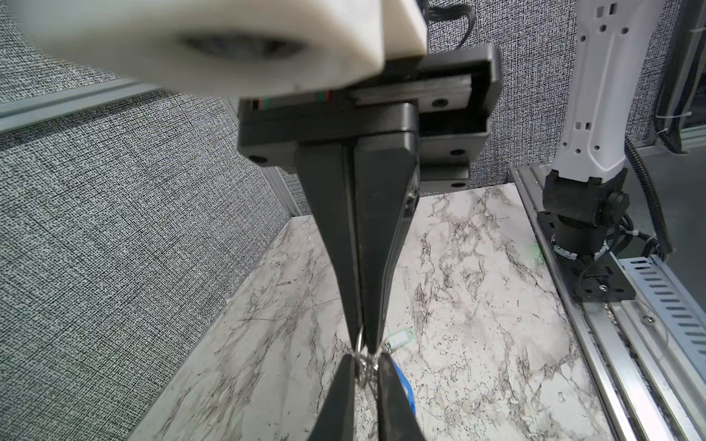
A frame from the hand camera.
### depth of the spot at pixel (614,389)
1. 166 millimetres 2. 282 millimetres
2. 282 millimetres

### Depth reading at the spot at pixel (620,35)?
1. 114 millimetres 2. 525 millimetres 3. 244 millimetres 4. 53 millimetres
3. 244 millimetres

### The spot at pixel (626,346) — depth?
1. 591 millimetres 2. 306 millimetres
2. 306 millimetres

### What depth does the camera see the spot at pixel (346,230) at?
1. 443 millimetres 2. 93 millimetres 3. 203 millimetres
2. 93 millimetres

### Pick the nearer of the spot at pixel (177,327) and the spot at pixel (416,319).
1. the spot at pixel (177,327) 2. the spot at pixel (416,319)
2. the spot at pixel (416,319)

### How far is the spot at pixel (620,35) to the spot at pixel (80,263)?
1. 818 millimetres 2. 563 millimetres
1. 818 millimetres

